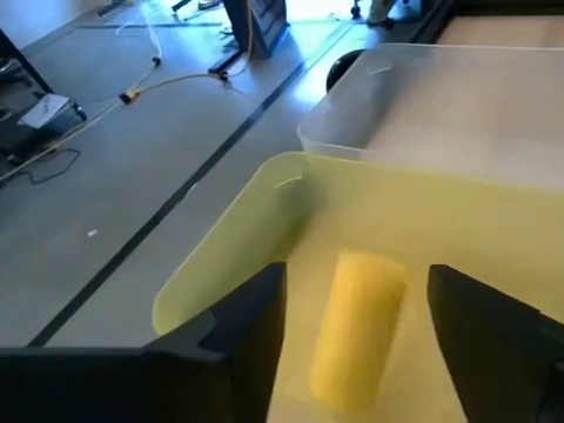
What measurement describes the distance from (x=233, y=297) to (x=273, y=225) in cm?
16.8

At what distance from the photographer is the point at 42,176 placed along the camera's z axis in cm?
239.3

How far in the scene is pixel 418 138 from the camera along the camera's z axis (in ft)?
1.008

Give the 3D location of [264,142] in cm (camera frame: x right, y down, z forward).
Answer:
(-8.2, -34.9, 195.4)

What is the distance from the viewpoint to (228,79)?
2.574 m

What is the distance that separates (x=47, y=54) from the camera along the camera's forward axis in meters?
3.968

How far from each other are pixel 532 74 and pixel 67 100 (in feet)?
9.994

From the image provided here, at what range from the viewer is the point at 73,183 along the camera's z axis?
2.227m

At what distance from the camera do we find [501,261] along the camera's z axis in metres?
0.199

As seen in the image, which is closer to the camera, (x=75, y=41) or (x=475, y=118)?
(x=475, y=118)

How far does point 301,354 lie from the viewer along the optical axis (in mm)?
213

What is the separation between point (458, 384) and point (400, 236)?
15.3 centimetres

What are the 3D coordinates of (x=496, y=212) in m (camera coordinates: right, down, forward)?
(0.107, 0.000, 0.181)

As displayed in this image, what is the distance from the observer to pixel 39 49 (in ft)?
13.430

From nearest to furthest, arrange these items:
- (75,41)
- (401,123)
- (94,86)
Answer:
(401,123)
(94,86)
(75,41)

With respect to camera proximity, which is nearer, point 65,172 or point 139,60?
point 65,172

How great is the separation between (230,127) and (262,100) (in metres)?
0.278
